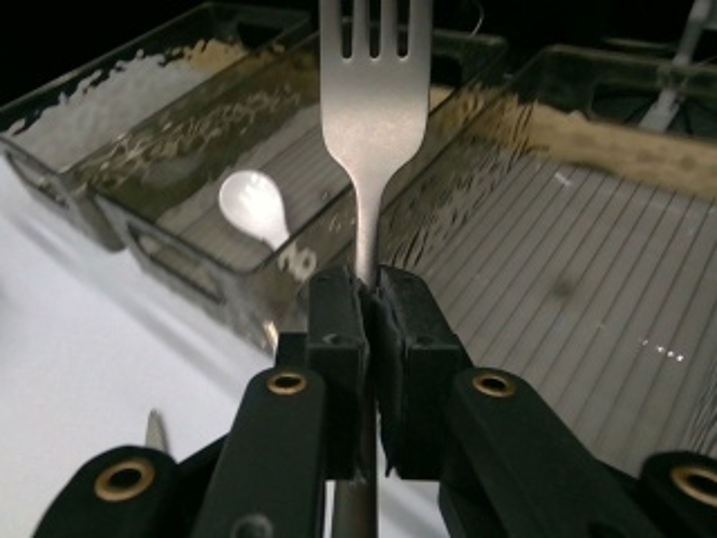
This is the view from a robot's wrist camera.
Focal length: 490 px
### Camera distance of point <61, 128>?
around 0.423 metres

### Identify whichever of point <697, 339> and point <50, 90> lies farther from the camera.
point <50, 90>

### Work out how far point <610, 411> is from point <61, 128>.
around 0.475 metres

